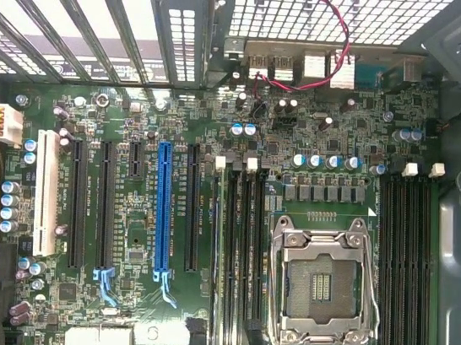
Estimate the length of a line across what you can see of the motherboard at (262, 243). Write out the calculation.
Real size ≈ 30.6 cm
Endpoints: (17, 243), (436, 244)
Size in the image = sqrt((436 - 17)^2 + (244 - 243)^2) = 419 px
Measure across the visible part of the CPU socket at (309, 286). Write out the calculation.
Real size ≈ 7.8 cm
Endpoints: (268, 285), (372, 288)
Size in the image = sqrt((372 - 268)^2 + (288 - 285)^2) = 104 px
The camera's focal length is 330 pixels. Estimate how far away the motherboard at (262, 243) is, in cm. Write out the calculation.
Depth = focal length * real size / size in the image = 330 * 30.6 / 419 = 24.1 cm
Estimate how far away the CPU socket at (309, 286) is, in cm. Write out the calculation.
Depth = focal length * real size / size in the image = 330 * 7.8 / 104 = 24.8 cm
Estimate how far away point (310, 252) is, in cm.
23.6
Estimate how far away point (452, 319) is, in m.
0.237
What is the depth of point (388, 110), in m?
0.251
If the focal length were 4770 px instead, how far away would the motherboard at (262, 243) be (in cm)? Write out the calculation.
Depth = focal length * real size / size in the image = 4770 * 30.6 / 419 = 348.4 cm
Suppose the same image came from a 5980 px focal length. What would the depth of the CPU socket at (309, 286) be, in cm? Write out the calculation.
Depth = focal length * real size / size in the image = 5980 * 7.8 / 104 = 448.5 cm
